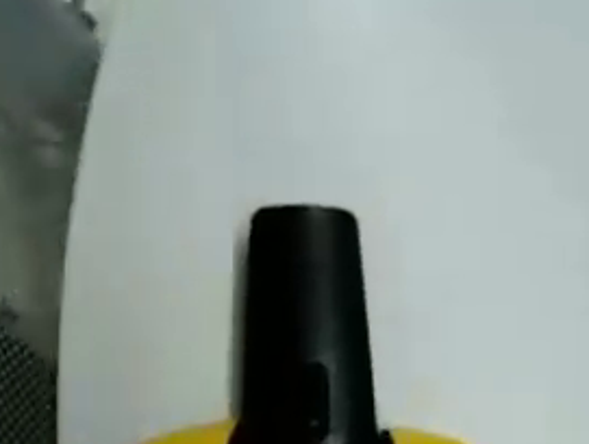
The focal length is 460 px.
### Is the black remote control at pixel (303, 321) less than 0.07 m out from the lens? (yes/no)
no

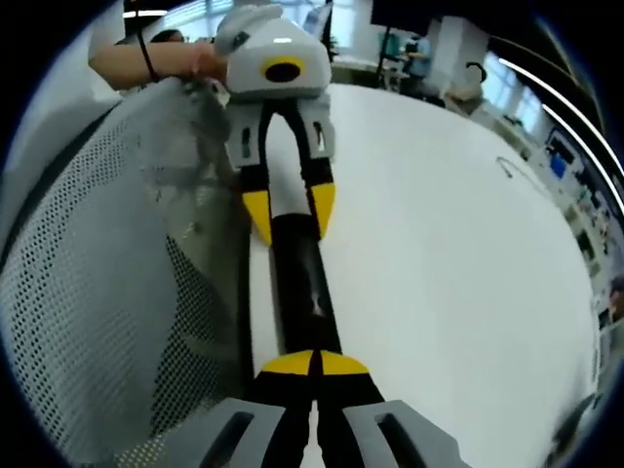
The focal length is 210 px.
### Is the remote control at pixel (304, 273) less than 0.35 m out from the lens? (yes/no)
yes

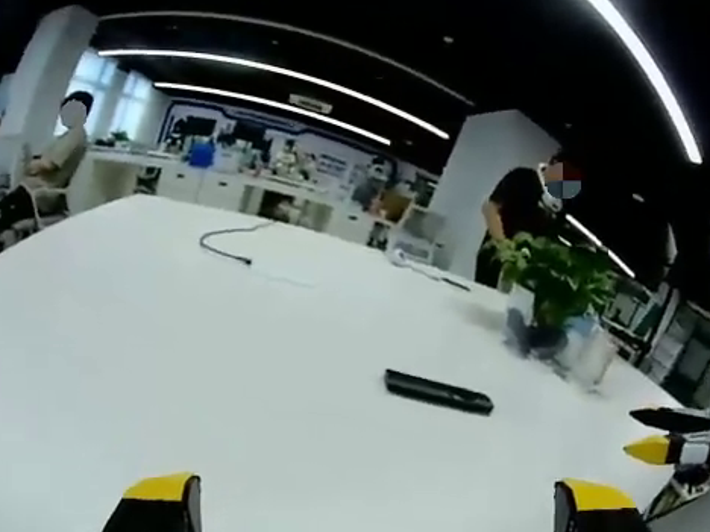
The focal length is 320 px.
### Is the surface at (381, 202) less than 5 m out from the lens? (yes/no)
yes

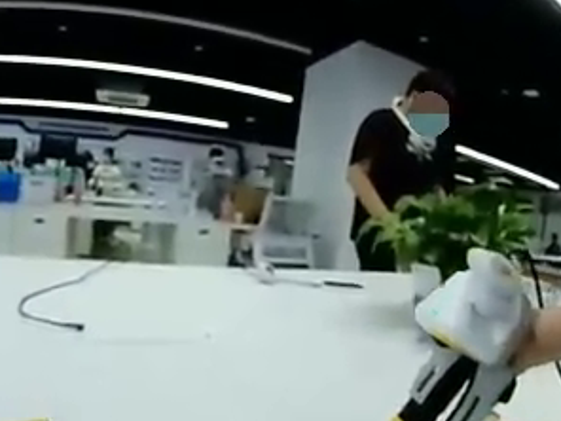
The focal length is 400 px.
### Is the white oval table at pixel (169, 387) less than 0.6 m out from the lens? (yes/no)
yes

